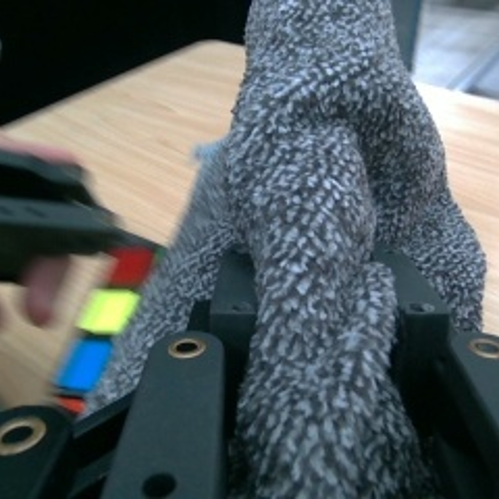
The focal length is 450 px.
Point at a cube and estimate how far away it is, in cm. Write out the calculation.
Location: (104, 310)
Opposite edges: (95, 335), (118, 290)
Apparent size = √((118 − 95)² + (335 − 290)²) = 51 px
Actual size ≈ 1.6 cm
Depth = focal length × actual size ÷ apparent size = 450 × 1.6 ÷ 51 = 14.1 cm
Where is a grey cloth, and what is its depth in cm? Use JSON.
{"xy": [333, 208], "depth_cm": 7.8}
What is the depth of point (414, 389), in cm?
7.5
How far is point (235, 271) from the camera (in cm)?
8.5
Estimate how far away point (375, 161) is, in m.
0.093
